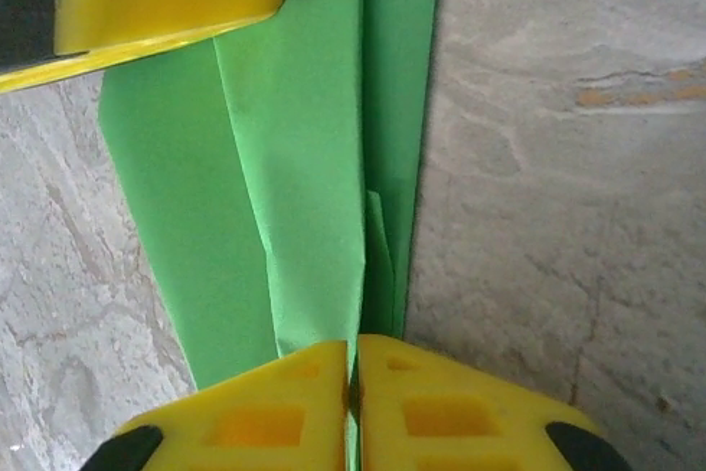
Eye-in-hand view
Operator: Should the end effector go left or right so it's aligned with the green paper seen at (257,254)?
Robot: Left
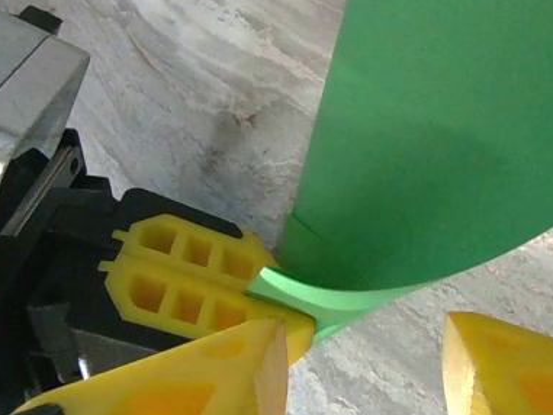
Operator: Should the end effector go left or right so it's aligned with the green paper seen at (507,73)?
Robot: Right
